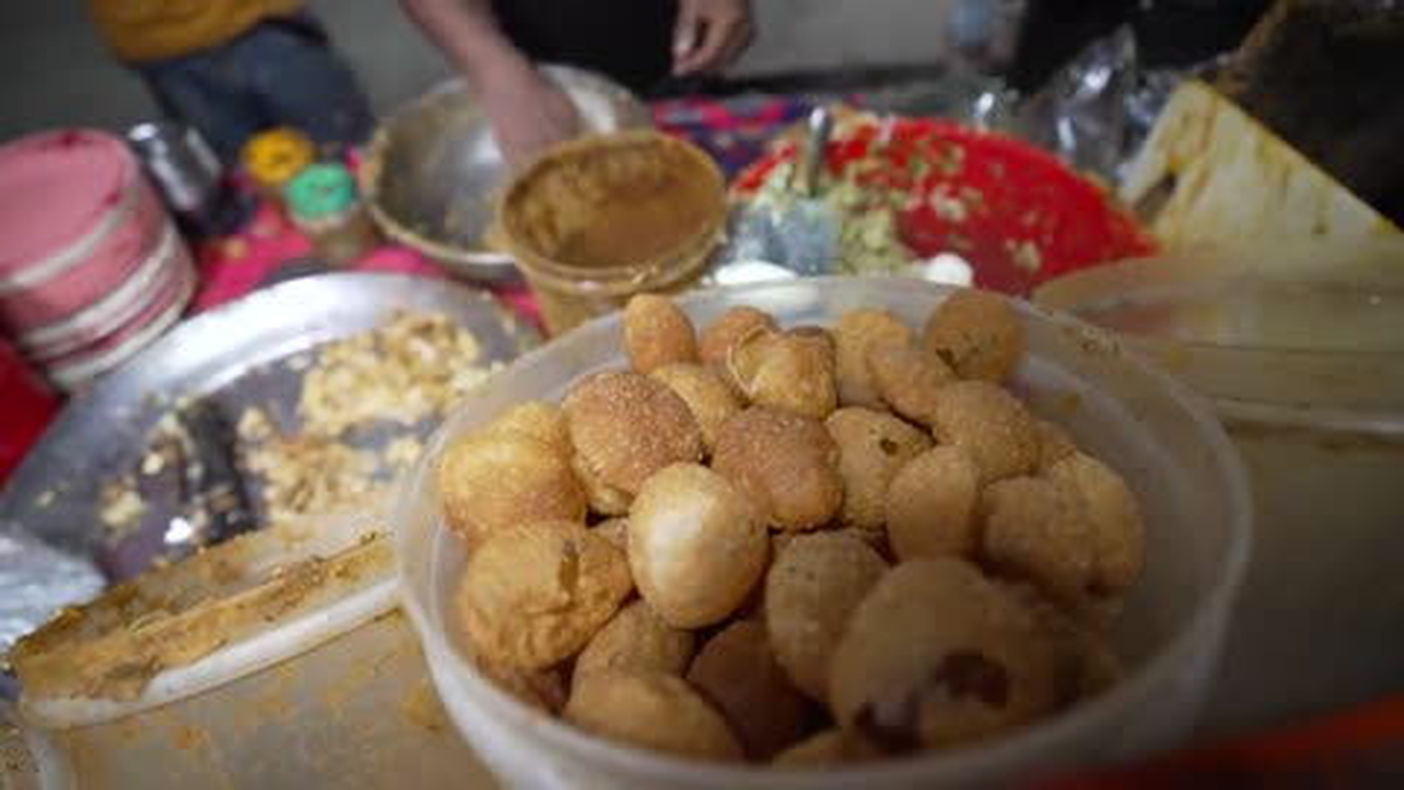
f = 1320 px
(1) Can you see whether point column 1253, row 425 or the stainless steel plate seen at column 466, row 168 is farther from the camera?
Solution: The stainless steel plate seen at column 466, row 168.
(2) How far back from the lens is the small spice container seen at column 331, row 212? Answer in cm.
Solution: About 99.5 cm.
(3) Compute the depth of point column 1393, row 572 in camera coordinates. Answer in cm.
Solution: About 56.7 cm.
